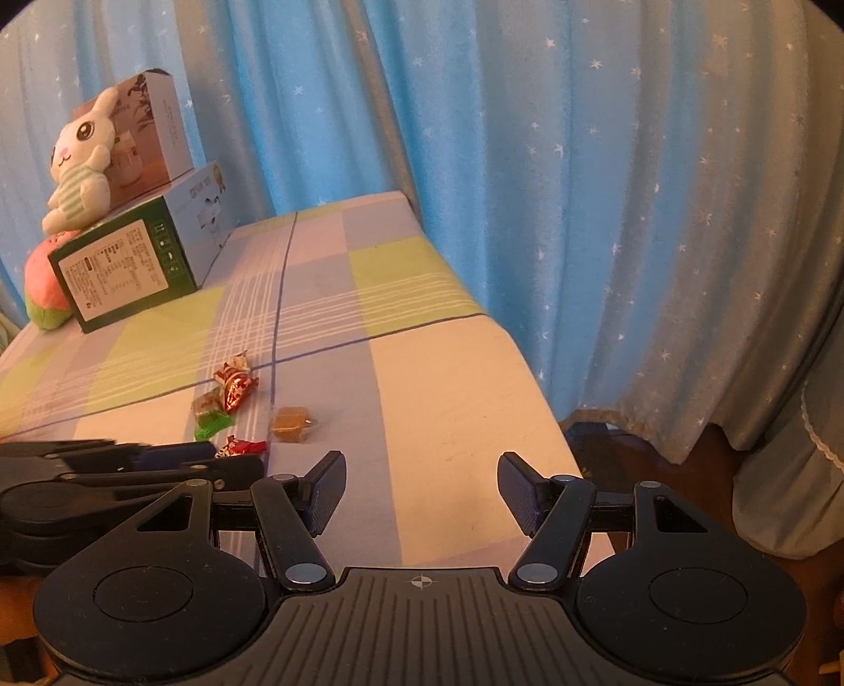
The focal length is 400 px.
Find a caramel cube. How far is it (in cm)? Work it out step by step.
Pixel: (290, 424)
Endpoints: (271, 424), (314, 424)
Size in the image = 314 - 271 = 43 px
Actual size ≈ 2.7 cm
Distance = focal length * actual size / size in the image = 400 * 2.7 / 43 = 25.1 cm
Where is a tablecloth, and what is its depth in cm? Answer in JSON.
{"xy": [449, 370], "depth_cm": 26.2}
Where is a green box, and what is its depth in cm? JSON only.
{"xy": [127, 264], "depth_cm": 36.4}
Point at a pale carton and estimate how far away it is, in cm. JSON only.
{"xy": [153, 127], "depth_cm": 37.5}
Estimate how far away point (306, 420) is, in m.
0.233
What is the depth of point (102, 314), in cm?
38.5
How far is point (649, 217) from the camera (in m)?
0.632
